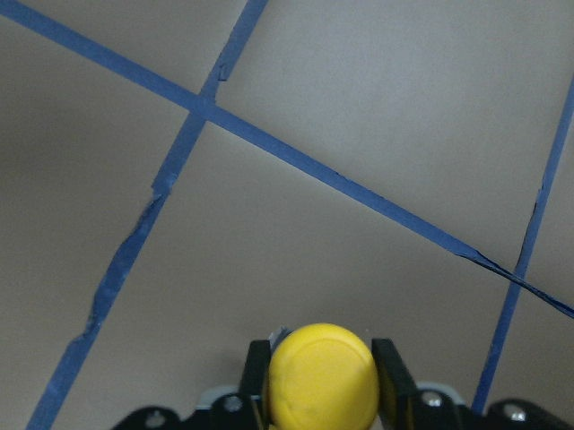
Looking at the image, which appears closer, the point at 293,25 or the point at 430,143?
the point at 293,25

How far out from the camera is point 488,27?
0.30m

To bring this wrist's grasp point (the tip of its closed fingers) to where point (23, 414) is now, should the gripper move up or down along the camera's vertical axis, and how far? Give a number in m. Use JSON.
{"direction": "down", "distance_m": 0.035}

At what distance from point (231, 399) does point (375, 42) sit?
23.2 cm

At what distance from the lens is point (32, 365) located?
0.640 ft

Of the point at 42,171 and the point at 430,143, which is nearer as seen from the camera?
the point at 42,171

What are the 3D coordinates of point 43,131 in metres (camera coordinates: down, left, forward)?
(-0.041, 0.120, 0.203)

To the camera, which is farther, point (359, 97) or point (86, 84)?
point (359, 97)

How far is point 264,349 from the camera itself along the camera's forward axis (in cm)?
14.8

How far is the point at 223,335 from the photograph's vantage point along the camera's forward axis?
22.4 centimetres

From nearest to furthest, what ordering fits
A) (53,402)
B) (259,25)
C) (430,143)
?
(53,402)
(259,25)
(430,143)

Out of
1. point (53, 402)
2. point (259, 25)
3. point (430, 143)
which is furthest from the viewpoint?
point (430, 143)

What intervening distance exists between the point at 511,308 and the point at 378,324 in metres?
0.10

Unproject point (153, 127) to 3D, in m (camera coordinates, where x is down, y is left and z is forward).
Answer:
(-0.046, 0.071, 0.219)

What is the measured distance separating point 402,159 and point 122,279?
0.18 metres

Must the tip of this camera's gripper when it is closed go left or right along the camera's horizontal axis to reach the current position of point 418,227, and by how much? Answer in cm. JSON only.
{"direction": "right", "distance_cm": 7.1}

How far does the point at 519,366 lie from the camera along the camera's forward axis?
0.29m

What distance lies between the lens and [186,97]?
0.23 m

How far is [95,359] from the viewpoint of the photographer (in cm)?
20.4

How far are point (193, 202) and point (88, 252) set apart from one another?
0.06 m

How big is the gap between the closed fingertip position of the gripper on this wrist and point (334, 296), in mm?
87

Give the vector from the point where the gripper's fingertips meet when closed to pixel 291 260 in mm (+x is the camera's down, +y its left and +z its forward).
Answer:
(-32, 10, 79)

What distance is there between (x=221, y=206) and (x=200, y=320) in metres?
0.06

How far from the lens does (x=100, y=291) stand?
20.6 cm

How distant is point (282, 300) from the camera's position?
0.773 feet

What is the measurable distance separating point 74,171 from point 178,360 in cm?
10.9

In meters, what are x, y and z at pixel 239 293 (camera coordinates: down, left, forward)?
(0.043, 0.027, 0.228)
